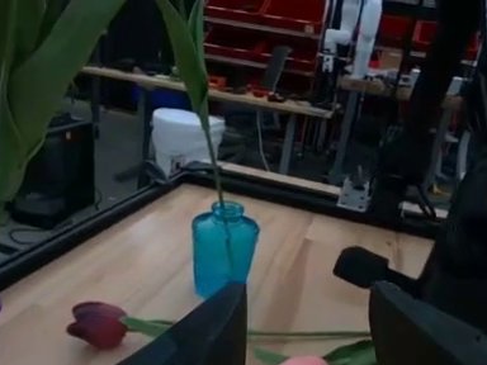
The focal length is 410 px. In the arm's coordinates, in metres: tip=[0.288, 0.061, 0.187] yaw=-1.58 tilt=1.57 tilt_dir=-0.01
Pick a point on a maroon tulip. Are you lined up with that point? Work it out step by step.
Maroon tulip: at (99, 325)
Spot straight below the gripper: below the picture
Error right in the picture ≈ -0.135 m
Error up in the picture ≈ 0.198 m
Picture right, in the arm's axes = (cos(yaw), sin(yaw)) = (cos(-1.58), sin(-1.58)) = (-0.009, -1.000)
Picture up, in the arm's axes = (-sin(yaw), cos(yaw)) = (1.000, -0.009)
Move = error right × picture right + error up × picture up = -0.135 × (-0.009, -1.000) + 0.198 × (1.000, -0.009) = (0.199, 0.133) m
Target = tip + move = (0.288, 0.061) + (0.199, 0.133) = (0.487, 0.194) m
Length of the move = √(0.199² + 0.133²) = 0.239 m
Lined up (within 0.02 m)? 0.239 ≥ 0.02, so no
